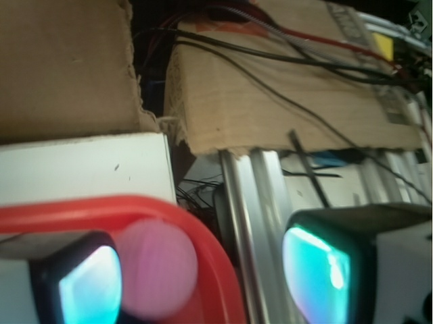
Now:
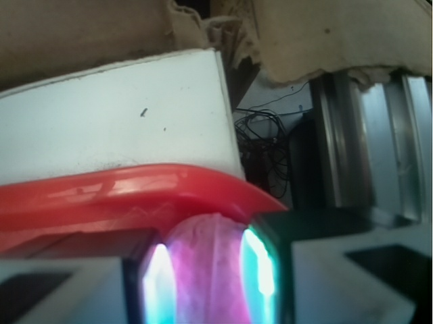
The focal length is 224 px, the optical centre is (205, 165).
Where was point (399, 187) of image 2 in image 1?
[260, 208]
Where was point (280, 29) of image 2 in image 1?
[196, 127]
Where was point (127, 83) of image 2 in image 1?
[107, 148]
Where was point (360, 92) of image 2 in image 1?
[236, 160]
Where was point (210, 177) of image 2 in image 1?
[156, 202]
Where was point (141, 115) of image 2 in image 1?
[115, 169]
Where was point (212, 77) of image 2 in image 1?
[161, 149]
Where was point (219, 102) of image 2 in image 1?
[165, 163]
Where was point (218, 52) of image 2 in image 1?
[165, 135]
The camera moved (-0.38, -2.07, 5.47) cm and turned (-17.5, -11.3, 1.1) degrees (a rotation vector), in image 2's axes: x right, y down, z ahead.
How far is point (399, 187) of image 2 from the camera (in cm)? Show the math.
In image 1: (260, 208)
Lens distortion: too large to triangulate
Depth by eye ~ 6.2 cm
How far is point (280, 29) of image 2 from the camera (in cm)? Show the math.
In image 1: (196, 127)
Lens distortion: too large to triangulate
Depth by eye ~ 6.7 cm
